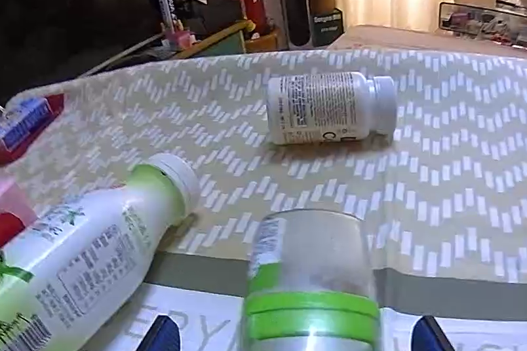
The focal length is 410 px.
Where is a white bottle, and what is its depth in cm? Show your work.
Position in the image: (311, 107)
Opposite edges: (266, 111), (397, 103)
Apparent size = sqrt((397 - 266)**2 + (111 - 103)**2) = 131 px
Actual size ~ 8.4 cm
Depth = focal length * actual size / apparent size = 410 * 8.4 / 131 = 26.3 cm
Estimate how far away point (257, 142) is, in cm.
28.6
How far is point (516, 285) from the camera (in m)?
0.17
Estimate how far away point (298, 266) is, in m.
0.14
